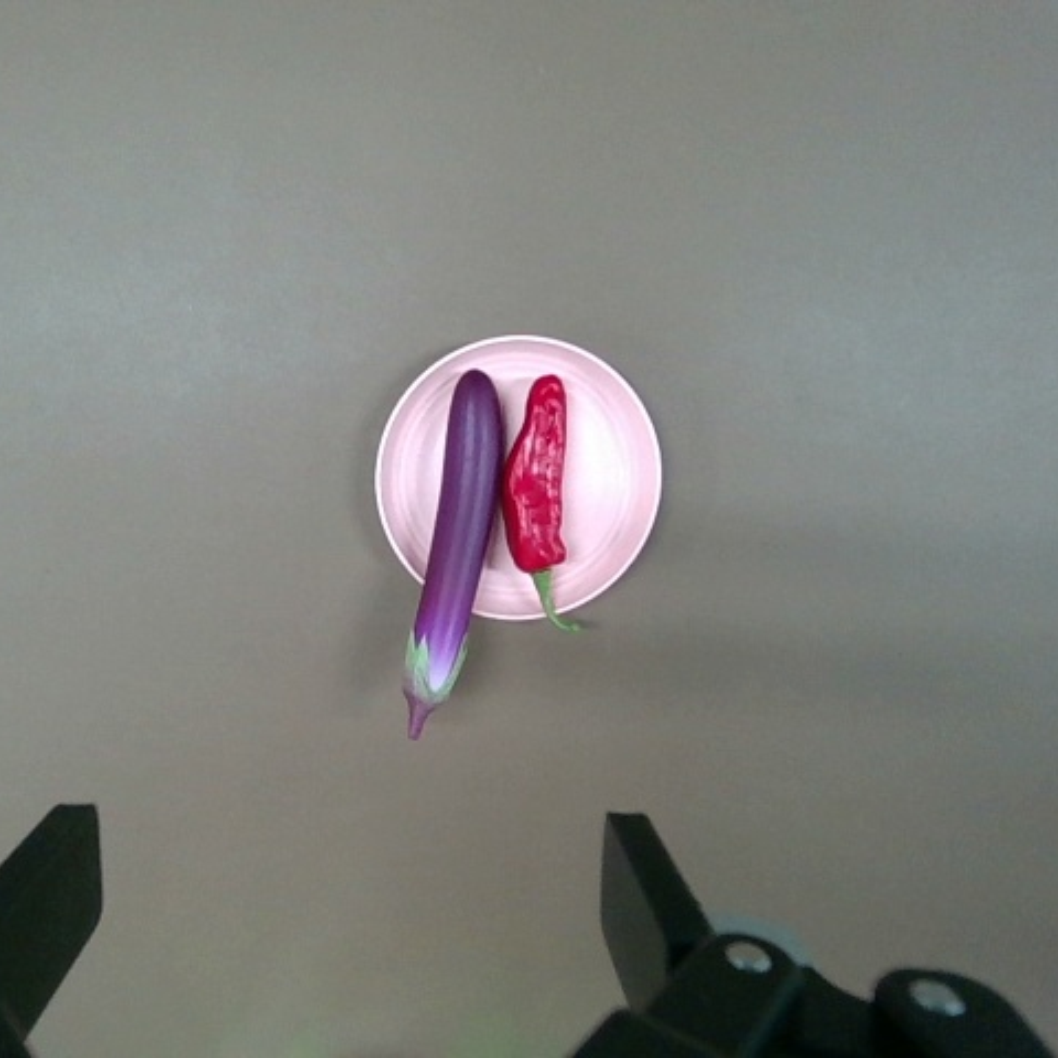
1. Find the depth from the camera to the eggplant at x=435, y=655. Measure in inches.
22.1 in.
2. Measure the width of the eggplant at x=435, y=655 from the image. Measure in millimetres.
35 mm.
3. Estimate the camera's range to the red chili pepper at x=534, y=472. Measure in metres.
0.570 m.
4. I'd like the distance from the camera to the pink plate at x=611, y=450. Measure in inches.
23.8 in.
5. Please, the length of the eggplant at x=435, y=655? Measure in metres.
0.234 m.
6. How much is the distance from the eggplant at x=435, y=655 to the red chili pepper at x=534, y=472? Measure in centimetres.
13.8 cm.
